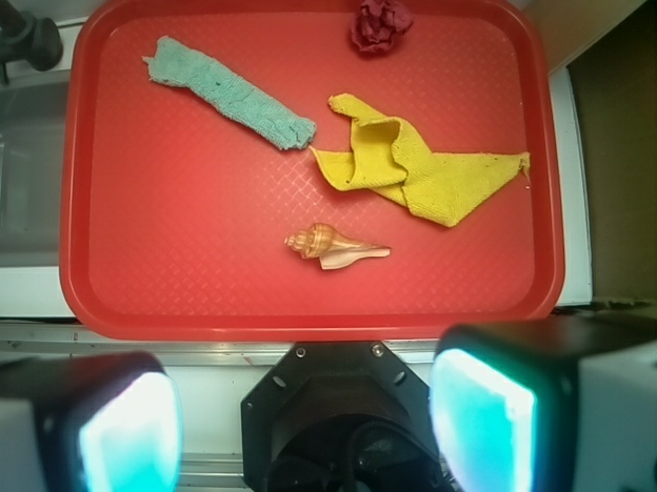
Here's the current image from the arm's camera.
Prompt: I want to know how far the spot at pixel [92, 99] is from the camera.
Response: 11.4 in

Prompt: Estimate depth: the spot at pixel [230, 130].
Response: 11.7 in

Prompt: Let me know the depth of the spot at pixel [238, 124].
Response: 11.7 in

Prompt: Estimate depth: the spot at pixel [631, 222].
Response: 10.9 in

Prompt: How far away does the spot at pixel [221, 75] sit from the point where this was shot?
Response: 11.4 in

